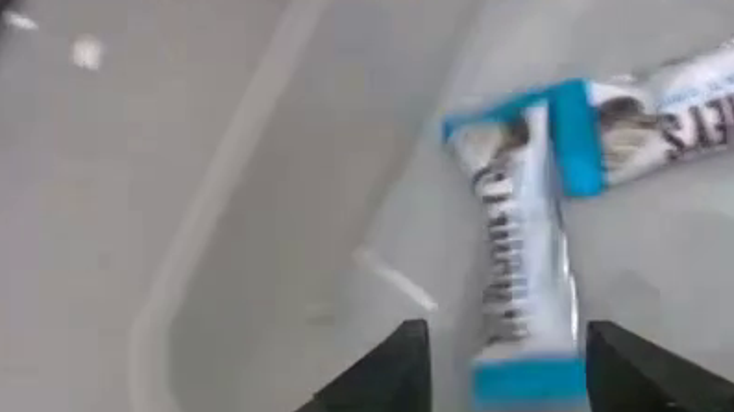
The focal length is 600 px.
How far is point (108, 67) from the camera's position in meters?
0.228

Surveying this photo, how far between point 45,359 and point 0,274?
0.035 metres

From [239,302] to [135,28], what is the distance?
131mm

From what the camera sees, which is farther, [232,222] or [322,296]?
[322,296]

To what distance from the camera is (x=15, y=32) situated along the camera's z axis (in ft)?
0.793

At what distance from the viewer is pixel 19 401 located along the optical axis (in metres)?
0.222

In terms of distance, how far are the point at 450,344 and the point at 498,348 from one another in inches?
0.82

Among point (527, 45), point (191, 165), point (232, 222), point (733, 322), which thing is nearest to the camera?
point (232, 222)

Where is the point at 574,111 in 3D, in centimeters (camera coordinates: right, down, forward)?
(5.8, -2.7, 16.5)

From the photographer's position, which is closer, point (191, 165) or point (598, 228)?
point (598, 228)

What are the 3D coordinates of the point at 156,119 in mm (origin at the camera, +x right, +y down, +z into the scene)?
(-70, -29, 220)

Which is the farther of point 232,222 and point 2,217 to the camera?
point 2,217

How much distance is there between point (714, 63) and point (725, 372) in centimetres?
8.6

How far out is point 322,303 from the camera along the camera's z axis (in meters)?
0.181

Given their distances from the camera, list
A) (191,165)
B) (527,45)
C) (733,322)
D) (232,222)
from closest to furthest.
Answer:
(232,222), (733,322), (527,45), (191,165)

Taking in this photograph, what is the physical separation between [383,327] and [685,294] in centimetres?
9.0

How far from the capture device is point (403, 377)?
3.08 inches

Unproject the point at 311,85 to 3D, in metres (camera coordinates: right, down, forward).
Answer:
(-0.011, -0.024, 0.128)

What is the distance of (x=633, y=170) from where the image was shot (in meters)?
0.165

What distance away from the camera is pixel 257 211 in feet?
0.425

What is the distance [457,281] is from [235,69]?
104 millimetres

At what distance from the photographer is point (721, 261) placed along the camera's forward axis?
0.159 meters

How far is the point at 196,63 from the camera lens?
0.218 meters
